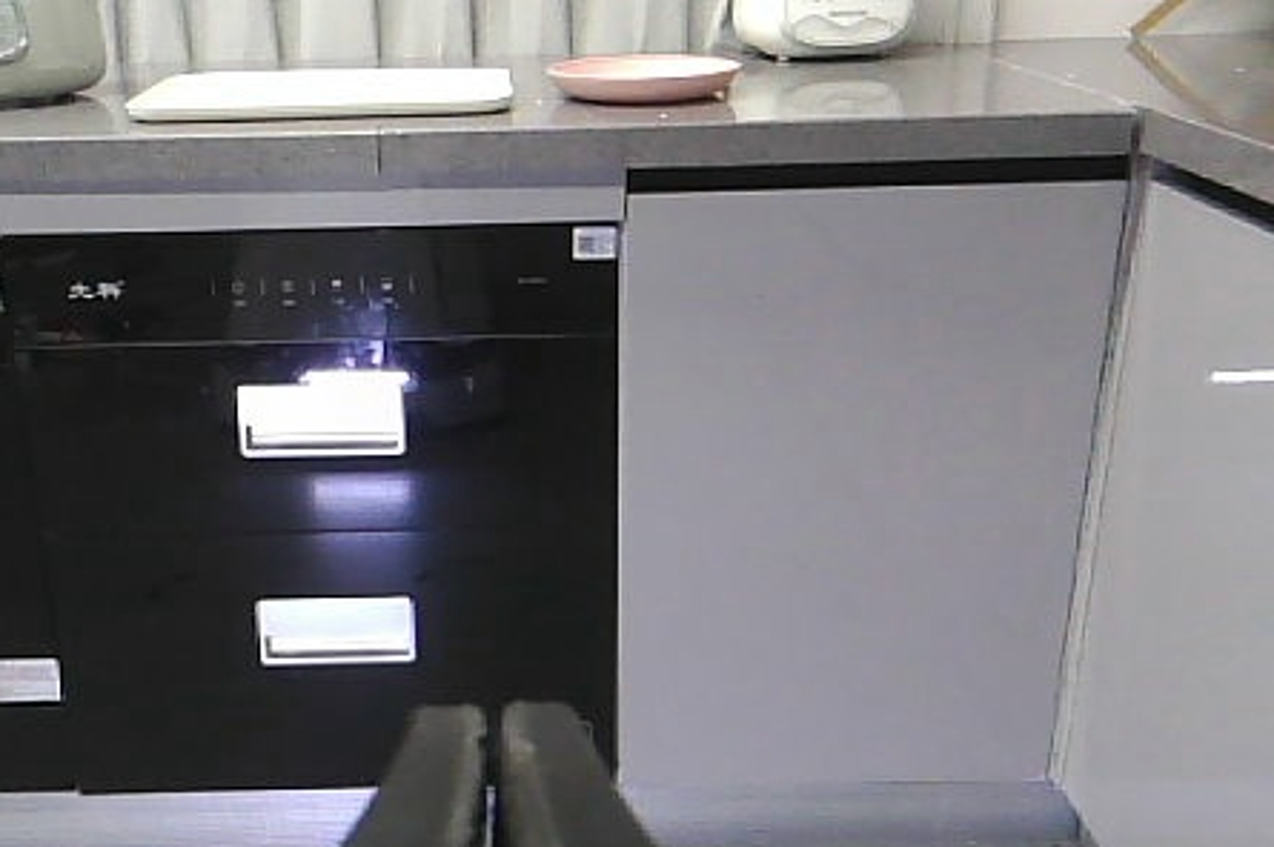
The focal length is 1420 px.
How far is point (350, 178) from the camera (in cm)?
130.3
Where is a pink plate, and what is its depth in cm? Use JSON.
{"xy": [631, 84], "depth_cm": 136.2}
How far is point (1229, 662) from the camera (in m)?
1.145
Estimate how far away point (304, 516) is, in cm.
144.1
